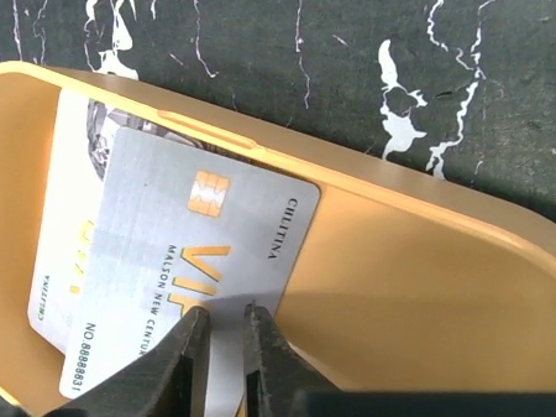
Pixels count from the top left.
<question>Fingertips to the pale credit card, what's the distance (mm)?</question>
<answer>29 mm</answer>
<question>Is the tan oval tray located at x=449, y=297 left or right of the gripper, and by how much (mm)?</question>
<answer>53 mm to the right</answer>
